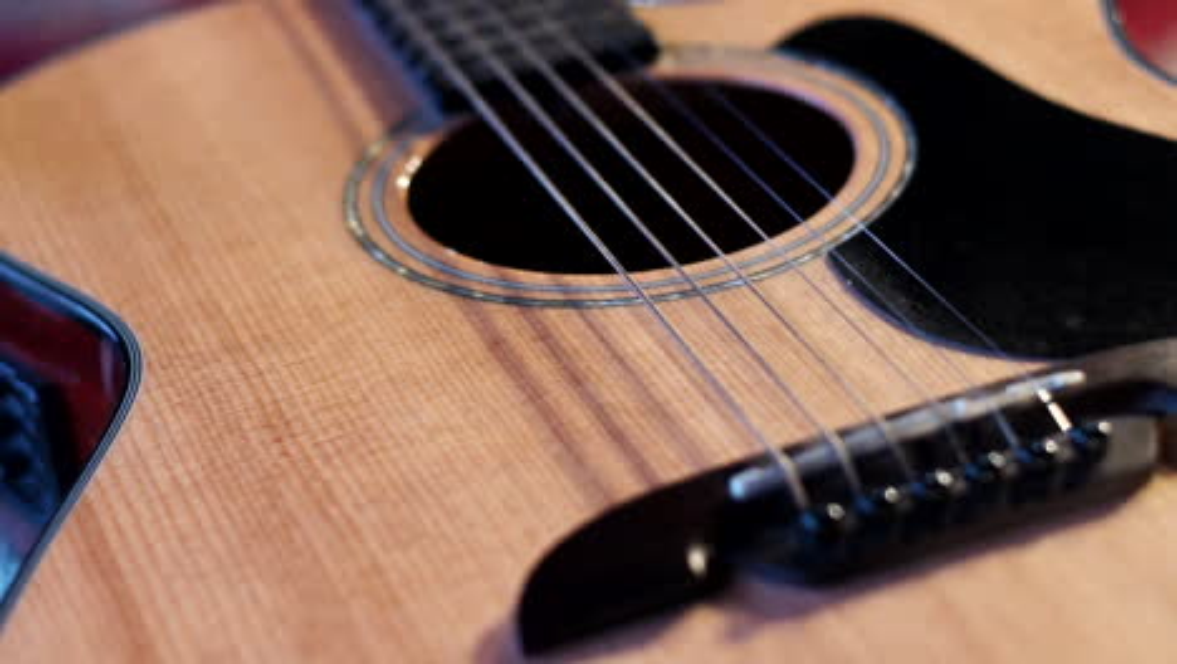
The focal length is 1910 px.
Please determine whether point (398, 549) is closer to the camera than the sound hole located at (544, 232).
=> yes
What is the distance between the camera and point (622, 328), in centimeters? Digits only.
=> 35.5
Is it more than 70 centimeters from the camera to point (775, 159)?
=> no
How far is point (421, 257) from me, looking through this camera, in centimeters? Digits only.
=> 38.4
